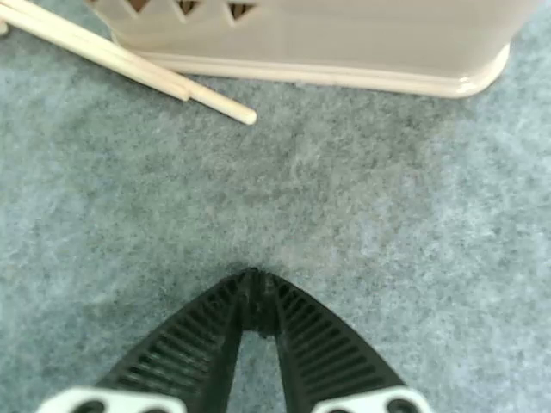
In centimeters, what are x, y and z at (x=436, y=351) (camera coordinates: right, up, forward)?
(5.7, -5.1, 13.6)

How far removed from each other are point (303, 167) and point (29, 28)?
0.430 ft

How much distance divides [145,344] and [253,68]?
0.365 ft

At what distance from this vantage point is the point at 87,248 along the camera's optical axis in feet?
0.51

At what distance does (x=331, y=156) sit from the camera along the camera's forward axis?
15.1 centimetres

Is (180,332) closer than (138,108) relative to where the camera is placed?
Yes

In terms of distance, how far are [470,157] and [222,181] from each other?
0.09 m

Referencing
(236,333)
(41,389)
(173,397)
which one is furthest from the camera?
(41,389)

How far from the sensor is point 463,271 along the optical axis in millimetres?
140

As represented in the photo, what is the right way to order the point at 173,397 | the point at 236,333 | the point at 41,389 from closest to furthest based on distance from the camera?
the point at 173,397
the point at 236,333
the point at 41,389

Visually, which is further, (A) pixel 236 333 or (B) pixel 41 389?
(B) pixel 41 389

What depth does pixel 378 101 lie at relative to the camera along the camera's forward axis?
0.15 m

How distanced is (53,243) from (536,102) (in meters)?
0.19

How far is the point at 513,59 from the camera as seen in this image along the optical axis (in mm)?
149

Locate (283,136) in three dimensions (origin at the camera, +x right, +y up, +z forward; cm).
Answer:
(0.5, 2.6, 15.4)

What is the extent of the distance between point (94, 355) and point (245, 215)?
7.7 centimetres

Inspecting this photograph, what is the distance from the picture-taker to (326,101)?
155 mm

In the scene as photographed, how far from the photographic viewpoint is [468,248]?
5.54 inches

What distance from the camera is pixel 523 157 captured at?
144 millimetres

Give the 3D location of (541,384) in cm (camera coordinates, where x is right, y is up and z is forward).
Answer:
(9.1, -6.1, 13.1)

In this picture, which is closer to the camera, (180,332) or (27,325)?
(180,332)

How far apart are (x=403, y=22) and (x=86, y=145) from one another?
128 millimetres

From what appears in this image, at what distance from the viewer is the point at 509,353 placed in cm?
13.4
